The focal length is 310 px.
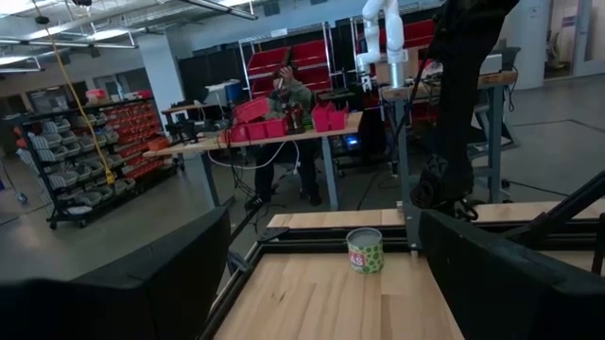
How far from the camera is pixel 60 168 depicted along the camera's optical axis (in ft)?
10.997

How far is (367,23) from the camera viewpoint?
1883mm

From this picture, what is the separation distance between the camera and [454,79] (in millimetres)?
443

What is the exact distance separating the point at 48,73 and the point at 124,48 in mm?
1157

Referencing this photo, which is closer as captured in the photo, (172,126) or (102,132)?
(172,126)

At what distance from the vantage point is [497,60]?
177.6cm

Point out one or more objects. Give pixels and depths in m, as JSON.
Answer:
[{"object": "green can", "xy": [365, 250], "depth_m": 0.531}]

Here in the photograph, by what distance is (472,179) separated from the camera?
51.8 centimetres

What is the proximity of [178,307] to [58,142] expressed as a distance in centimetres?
411.7

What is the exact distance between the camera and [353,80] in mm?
3682

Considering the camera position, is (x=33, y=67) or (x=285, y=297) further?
(x=33, y=67)

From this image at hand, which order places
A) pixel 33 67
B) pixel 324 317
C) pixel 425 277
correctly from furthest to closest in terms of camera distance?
pixel 33 67 → pixel 425 277 → pixel 324 317

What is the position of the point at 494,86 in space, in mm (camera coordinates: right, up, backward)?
(1130, 513, -1800)

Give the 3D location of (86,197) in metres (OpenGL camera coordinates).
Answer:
(-2.505, -0.289, -3.483)

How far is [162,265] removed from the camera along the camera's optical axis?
0.064 metres

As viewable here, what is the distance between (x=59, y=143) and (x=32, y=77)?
2.384m

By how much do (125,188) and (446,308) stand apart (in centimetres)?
424.0

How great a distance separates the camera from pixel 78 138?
346.9cm
